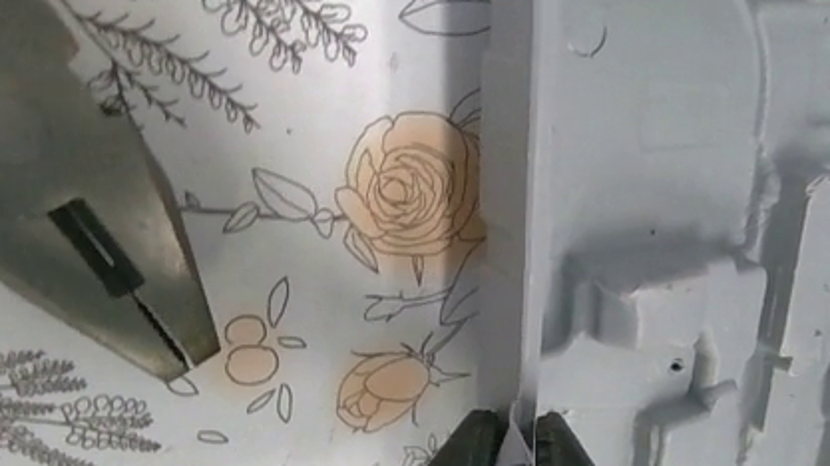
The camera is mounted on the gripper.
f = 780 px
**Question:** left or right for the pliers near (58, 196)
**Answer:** left

